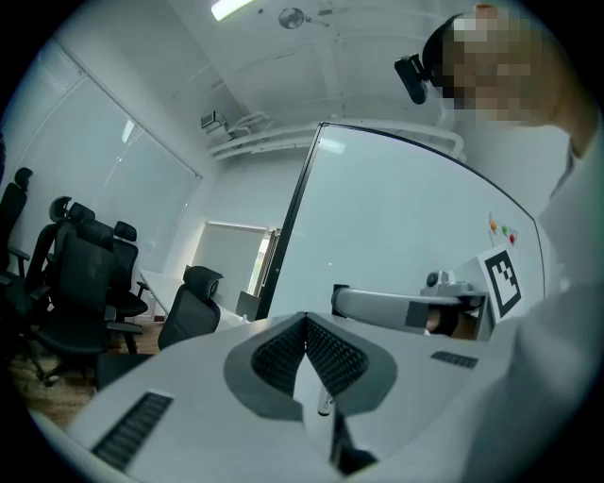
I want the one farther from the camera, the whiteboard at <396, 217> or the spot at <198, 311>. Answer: The spot at <198, 311>
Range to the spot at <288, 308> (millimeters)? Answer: 224 mm
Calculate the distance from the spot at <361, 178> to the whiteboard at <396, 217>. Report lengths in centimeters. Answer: 11.3 cm
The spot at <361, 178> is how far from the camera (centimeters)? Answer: 28.7 cm
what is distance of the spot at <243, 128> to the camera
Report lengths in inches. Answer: 61.4 in
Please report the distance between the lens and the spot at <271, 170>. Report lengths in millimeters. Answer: 1885 mm
